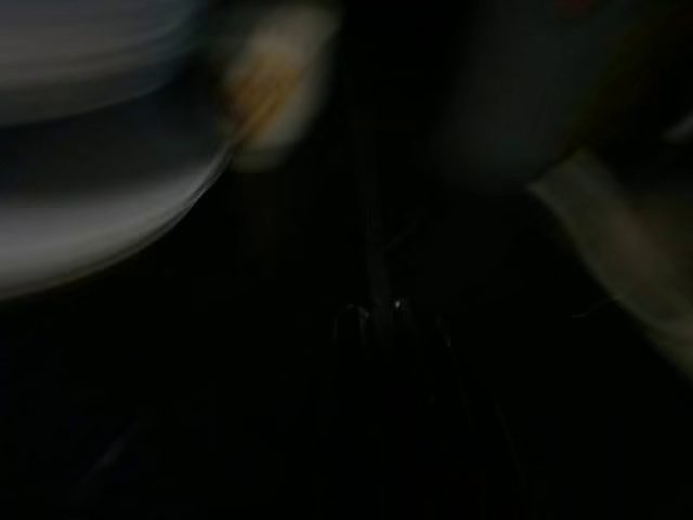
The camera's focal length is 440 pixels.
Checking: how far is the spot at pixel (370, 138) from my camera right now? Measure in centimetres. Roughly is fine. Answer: 13 centimetres
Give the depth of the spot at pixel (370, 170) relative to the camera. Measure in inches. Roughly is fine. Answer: 5 inches
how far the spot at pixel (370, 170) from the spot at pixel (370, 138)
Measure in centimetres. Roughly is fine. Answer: 1 centimetre
